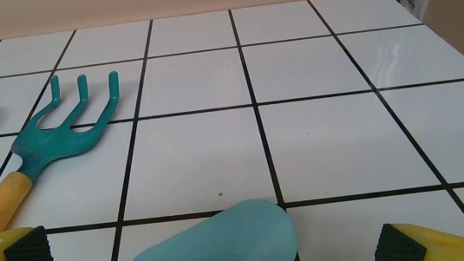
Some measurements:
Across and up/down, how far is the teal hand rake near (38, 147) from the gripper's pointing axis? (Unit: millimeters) 131 millimeters left / 65 millimeters down.
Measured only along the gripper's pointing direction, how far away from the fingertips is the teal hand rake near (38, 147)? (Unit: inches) 6.2 inches.
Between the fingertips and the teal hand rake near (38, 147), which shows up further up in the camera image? The teal hand rake near (38, 147).
